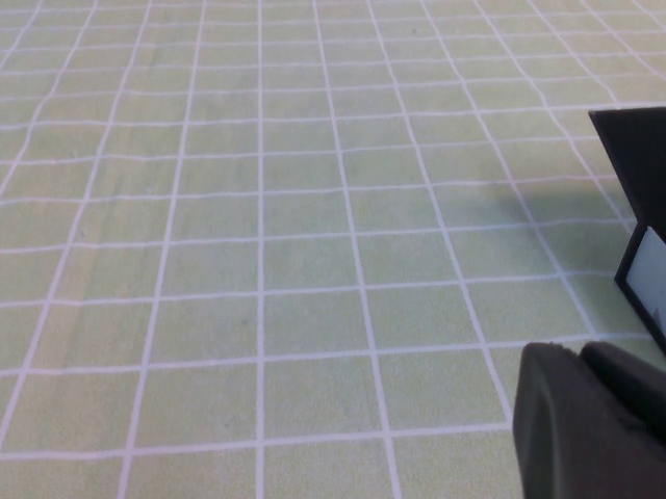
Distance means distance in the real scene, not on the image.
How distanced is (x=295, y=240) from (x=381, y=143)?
0.10 meters

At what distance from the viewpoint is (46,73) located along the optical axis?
451 millimetres

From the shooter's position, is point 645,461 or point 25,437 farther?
point 25,437

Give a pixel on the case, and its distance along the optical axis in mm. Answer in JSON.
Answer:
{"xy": [640, 199], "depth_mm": 259}

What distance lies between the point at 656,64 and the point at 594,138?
0.12 m

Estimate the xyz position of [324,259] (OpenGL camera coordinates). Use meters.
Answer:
(-0.003, -0.001, -0.308)

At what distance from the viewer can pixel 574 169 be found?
358 millimetres

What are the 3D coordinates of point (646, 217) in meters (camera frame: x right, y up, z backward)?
(0.128, 0.016, -0.255)

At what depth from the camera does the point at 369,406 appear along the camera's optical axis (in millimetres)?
247

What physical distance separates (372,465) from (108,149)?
0.25m

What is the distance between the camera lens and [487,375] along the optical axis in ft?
0.84

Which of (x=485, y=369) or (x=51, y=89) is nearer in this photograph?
(x=485, y=369)

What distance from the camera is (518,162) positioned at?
1.194ft

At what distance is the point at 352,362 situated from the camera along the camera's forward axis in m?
0.26

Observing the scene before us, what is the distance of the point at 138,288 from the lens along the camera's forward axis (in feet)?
0.97

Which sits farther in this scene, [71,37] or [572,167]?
[71,37]

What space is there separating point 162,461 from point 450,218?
7.25 inches

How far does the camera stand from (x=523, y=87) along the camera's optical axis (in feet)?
1.40
